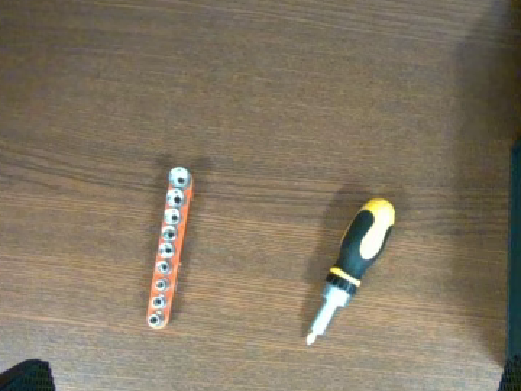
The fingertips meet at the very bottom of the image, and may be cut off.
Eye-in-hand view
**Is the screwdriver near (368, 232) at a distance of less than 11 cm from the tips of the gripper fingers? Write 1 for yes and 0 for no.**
0

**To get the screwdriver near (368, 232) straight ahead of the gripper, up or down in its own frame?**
down

